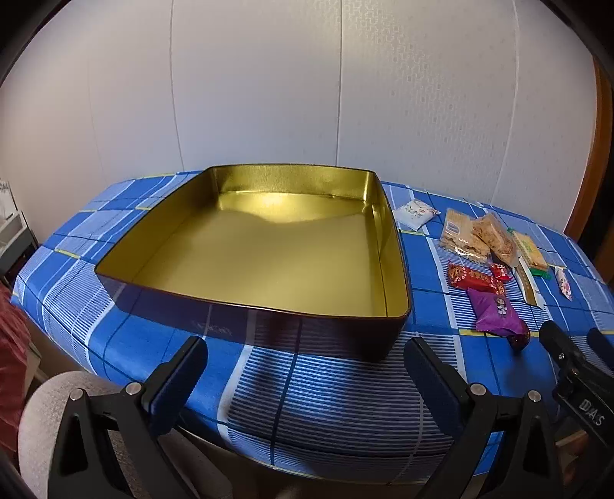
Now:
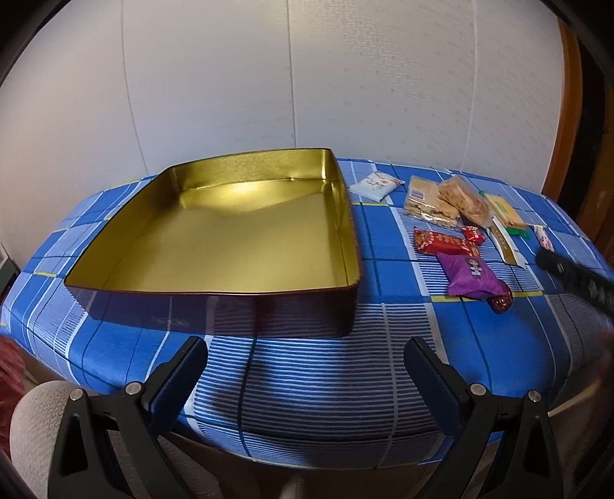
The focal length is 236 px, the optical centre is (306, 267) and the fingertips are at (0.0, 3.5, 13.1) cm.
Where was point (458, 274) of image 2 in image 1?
[486, 311]
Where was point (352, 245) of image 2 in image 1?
[400, 278]
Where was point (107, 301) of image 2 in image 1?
[137, 296]
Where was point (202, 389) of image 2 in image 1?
[237, 397]
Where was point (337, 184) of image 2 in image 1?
[378, 207]
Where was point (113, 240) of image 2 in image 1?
[148, 234]
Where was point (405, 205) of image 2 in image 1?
[441, 237]
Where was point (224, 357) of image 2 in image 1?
[261, 369]
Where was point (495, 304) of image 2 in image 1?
[514, 342]
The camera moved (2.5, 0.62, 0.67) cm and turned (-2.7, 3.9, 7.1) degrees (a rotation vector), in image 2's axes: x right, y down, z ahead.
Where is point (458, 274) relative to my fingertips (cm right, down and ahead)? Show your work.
Match in image 1: (486, 311)
Lens distortion: too large to triangulate
Depth by eye ≈ 16.7 cm
Right of the camera ≈ 12.7 cm
Down from the camera ≈ 0.6 cm
Offset = (right, down, depth) − fingertips = (12.7, 0.6, 16.7) − (0.0, 3.5, 13.1) = (12.7, -2.9, 3.6) cm
Would closing now pinch that exact spot? no
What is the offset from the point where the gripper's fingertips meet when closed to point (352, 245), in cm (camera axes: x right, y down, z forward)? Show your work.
Match in image 1: (400, 278)
Lens distortion: too large to triangulate
Depth by eye ≈ 16.5 cm
Right of the camera = (x − centre x) × depth / focal length = (352 − 306) × 16.5 / 236 = 3.2 cm
Down from the camera = (y − centre y) × depth / focal length = (245 − 267) × 16.5 / 236 = -1.5 cm
Offset = (right, down, depth) − fingertips = (3.2, -1.5, 16.5) − (0.0, 3.5, 13.1) = (3.2, -5.0, 3.4) cm
Would closing now pinch that exact spot? no
